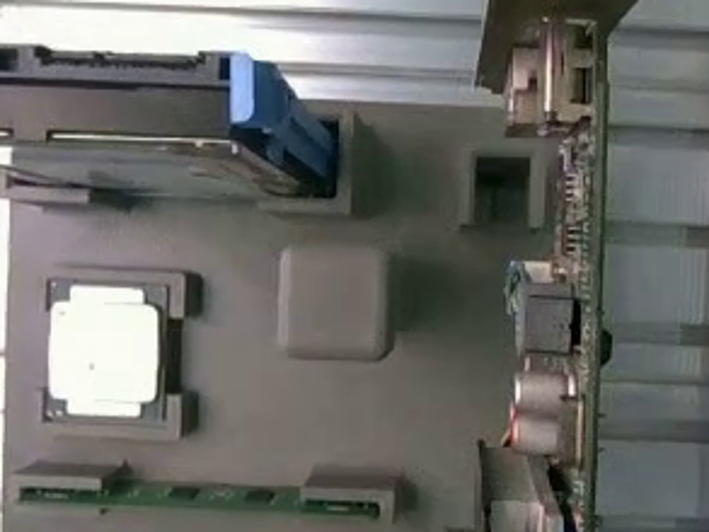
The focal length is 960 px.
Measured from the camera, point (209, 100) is 236 mm away.
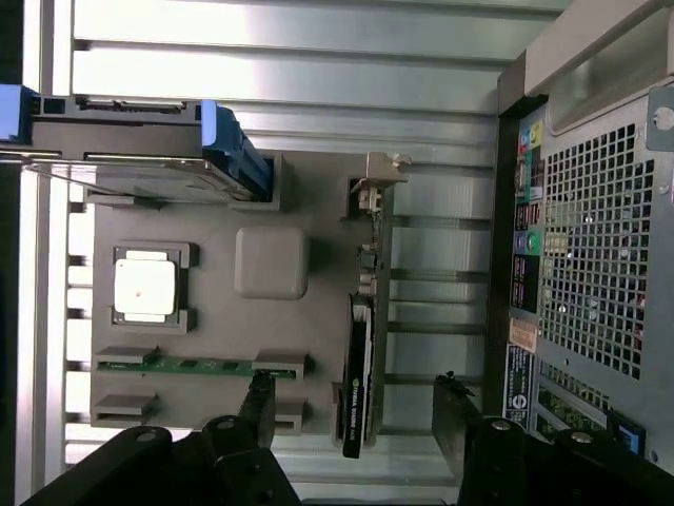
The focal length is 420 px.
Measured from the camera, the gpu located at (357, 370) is 233 mm away.
